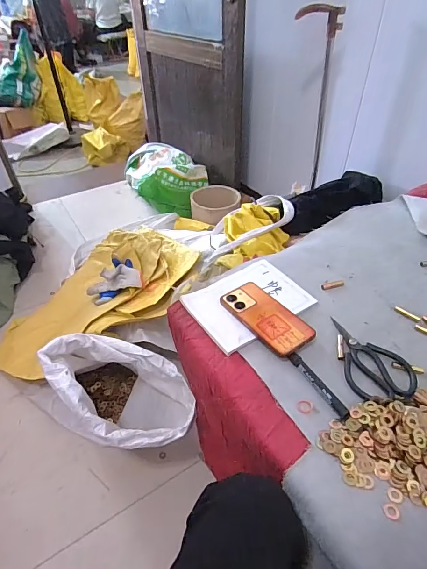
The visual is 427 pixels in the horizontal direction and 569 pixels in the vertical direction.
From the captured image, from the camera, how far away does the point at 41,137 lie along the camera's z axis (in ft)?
7.851

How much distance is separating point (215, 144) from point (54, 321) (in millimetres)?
981

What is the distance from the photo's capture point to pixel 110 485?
2.729 ft

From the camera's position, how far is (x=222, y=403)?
1.759ft

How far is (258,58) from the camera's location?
4.078 feet

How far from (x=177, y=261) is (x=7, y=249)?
63.3 cm

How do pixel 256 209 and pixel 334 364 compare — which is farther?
pixel 256 209

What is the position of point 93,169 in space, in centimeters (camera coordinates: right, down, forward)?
(-78.1, -74.7, 227.9)

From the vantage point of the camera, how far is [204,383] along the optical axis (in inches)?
22.61

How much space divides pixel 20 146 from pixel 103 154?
66.1cm

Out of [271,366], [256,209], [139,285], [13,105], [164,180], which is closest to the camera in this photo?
[271,366]

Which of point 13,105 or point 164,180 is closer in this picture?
point 164,180

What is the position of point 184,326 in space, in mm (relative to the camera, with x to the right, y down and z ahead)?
(-50, 72, 603)

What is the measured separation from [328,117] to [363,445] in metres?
0.983

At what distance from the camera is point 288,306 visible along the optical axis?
61.6 centimetres

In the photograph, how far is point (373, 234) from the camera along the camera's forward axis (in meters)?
0.764

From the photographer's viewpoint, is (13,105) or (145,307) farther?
(13,105)

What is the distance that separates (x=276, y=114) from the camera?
1292mm

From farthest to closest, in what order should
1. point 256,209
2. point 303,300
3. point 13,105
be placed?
1. point 13,105
2. point 256,209
3. point 303,300

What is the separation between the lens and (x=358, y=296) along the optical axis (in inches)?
25.23

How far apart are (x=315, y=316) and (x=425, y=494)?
28.3 centimetres

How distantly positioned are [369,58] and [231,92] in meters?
0.493

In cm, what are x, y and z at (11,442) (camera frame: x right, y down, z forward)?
(-51.9, 40.6, 90.0)
